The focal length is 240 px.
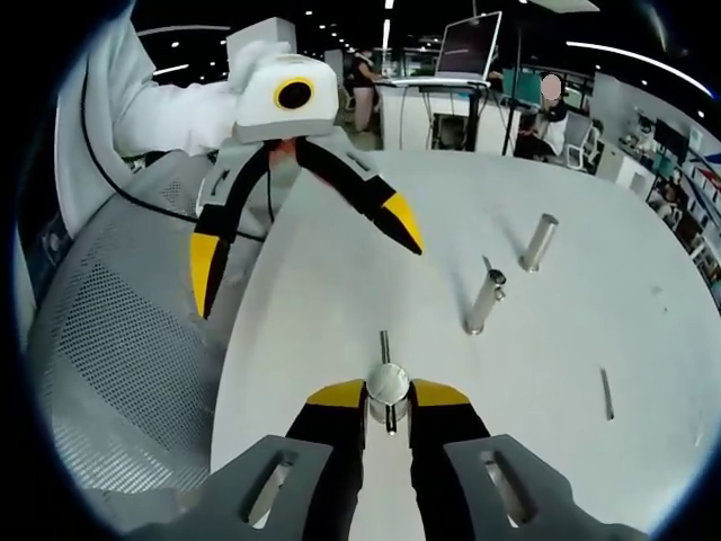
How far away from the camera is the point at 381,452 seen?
12.5 centimetres

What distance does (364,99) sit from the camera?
8.756 ft

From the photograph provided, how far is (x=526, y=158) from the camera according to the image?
1.70m

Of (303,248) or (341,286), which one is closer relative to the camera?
(341,286)

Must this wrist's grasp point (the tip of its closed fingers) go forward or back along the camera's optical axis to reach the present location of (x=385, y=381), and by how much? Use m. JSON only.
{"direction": "back", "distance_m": 0.024}

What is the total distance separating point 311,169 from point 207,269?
0.405 feet

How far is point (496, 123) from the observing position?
1453 mm

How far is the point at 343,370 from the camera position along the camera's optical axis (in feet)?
0.55

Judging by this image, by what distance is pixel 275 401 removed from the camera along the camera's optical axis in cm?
14.9

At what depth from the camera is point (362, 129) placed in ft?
10.07

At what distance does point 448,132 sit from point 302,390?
8.729ft

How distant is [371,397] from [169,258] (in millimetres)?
236

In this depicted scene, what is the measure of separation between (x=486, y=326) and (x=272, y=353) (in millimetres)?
179

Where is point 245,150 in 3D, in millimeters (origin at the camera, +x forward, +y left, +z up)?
(140, 95, 93)

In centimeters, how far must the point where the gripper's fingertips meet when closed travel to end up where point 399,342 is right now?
5.8

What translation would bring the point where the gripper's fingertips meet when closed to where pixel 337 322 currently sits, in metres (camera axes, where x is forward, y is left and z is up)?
(0.070, 0.035, 0.024)

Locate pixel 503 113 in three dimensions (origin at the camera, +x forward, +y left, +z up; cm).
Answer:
(136.8, -101.5, 129.3)

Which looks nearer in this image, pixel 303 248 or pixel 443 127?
pixel 303 248

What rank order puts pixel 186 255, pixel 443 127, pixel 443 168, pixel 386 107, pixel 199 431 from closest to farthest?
pixel 199 431, pixel 186 255, pixel 443 168, pixel 386 107, pixel 443 127

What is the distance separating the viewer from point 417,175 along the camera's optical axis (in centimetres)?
38.0

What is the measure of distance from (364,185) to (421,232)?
119 mm

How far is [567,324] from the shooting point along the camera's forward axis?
0.17m

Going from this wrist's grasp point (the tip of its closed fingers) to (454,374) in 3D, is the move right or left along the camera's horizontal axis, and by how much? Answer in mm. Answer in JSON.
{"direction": "right", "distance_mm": 54}

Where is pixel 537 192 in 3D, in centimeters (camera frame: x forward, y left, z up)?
(35.0, -30.2, 15.7)

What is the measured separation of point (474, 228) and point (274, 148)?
23.8 centimetres

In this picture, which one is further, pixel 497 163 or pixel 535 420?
pixel 497 163

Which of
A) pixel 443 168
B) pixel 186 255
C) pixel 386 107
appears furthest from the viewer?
pixel 386 107
